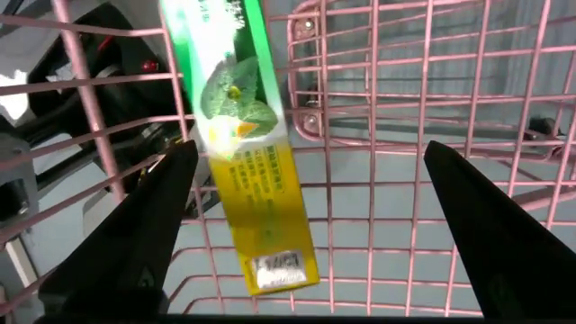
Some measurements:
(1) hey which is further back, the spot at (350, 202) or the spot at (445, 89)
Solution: It would be the spot at (350, 202).
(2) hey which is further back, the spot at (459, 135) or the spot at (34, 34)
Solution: It would be the spot at (459, 135).
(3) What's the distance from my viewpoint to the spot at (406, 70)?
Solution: Estimated at 676 millimetres.
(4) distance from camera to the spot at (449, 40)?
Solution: Looks like 635 millimetres.
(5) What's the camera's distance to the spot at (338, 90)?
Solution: 724 millimetres from the camera.
